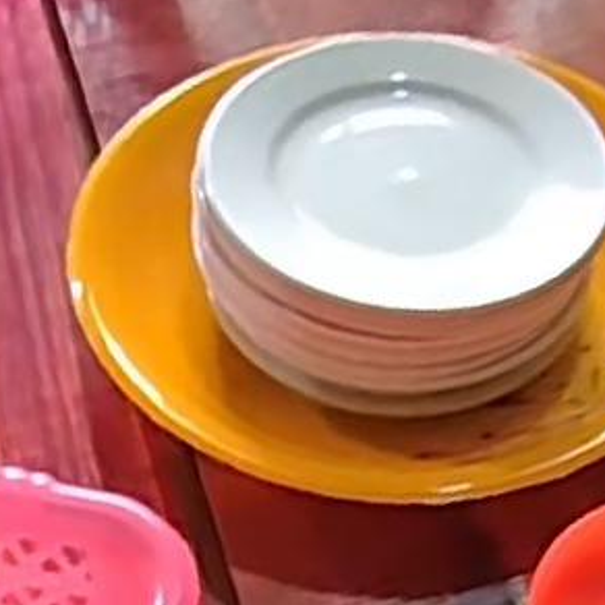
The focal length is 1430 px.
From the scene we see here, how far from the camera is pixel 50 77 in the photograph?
26.60 inches

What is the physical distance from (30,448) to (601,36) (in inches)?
14.59

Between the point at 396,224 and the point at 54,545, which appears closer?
the point at 54,545

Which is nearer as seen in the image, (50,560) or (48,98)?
(50,560)

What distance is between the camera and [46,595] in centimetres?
44.1

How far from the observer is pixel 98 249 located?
556 mm

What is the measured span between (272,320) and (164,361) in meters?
0.052

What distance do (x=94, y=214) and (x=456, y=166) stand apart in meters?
0.142

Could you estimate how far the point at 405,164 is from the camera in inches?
20.62

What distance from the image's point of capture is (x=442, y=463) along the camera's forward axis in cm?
49.0

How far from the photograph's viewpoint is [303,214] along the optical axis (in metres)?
0.505

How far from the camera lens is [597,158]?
0.528 meters

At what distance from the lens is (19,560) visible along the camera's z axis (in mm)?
434

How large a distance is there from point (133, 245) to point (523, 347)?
0.155 m

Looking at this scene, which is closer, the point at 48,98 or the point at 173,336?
the point at 173,336

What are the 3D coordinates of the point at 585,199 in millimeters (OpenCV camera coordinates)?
(99, -35, 511)

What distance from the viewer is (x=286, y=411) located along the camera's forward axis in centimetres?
53.0

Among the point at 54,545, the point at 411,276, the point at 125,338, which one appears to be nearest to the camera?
the point at 54,545

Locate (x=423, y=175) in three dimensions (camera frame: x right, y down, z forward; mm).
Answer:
(43, -45, 521)

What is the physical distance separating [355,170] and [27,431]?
0.155m

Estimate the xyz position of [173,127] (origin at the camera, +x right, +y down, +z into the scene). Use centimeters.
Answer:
(-5.1, -6.8, 57.2)

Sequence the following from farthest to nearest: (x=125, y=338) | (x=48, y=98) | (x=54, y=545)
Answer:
(x=48, y=98)
(x=125, y=338)
(x=54, y=545)

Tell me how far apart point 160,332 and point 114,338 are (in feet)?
0.059
